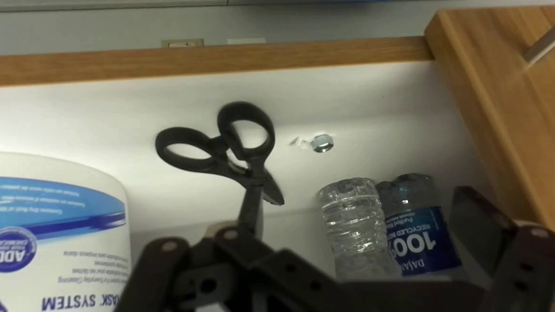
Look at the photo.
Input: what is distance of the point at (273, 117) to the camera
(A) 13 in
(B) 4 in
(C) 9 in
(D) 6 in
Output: C
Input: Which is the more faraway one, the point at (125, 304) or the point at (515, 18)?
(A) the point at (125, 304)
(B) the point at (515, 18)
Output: B
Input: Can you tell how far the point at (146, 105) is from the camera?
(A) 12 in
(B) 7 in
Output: B
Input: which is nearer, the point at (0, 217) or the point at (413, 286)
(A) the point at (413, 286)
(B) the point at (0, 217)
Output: A
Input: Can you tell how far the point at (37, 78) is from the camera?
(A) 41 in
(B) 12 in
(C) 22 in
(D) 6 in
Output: D
